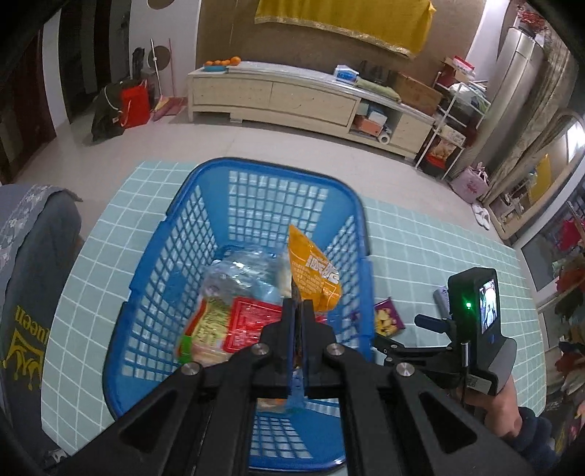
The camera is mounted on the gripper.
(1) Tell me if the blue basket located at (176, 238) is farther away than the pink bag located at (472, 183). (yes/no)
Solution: No
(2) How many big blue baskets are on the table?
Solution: Just one
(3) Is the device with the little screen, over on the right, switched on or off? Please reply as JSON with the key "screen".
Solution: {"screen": "on"}
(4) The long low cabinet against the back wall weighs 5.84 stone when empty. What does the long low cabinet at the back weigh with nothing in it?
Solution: 5.84 stone
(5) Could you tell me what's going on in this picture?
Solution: A black gripper holds an orange packet over a blue plastic basket of packaged items on a checkered table, while a hand holds a black device with a lit screen in a room with a long low cabinet.
